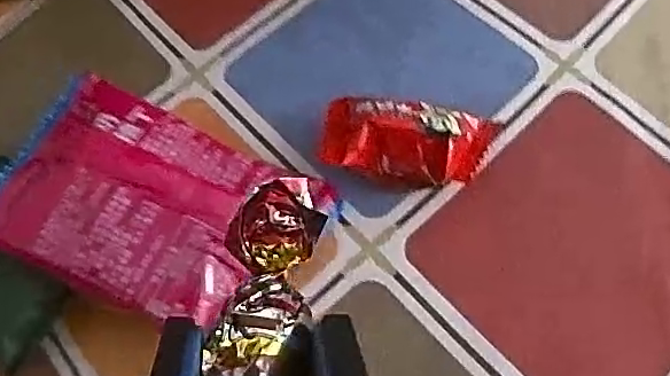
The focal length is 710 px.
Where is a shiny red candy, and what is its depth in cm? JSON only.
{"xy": [407, 139], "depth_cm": 16.2}
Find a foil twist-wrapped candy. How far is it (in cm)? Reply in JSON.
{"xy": [256, 370], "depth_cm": 11.3}
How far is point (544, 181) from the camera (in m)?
0.16
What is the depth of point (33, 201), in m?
0.17
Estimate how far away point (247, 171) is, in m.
0.17
